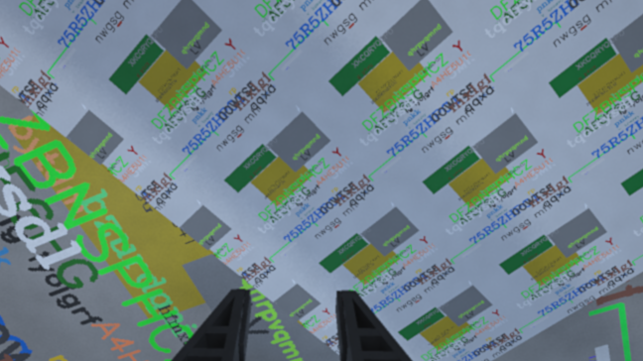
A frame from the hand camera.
### How far is the sheet of paper at pixel (x=379, y=143) laterally from where the fingertips are?
Right: 34 millimetres.

### Give the lateral move that would center the gripper on the surface at (x=449, y=292).
Right: 74 millimetres.

### Am I, at my fingertips, closer than 260 millimetres to the surface at (x=575, y=221)?
Yes.

### What's the distance between the gripper's fingertips and the surface at (x=18, y=146)?
140 millimetres.

### How far does the arm still need to advance before the fingertips are even with the sheet of paper at pixel (x=379, y=143)?
87 millimetres.

### how far do I still have to push forward to be even with the surface at (x=449, y=292)
86 millimetres.

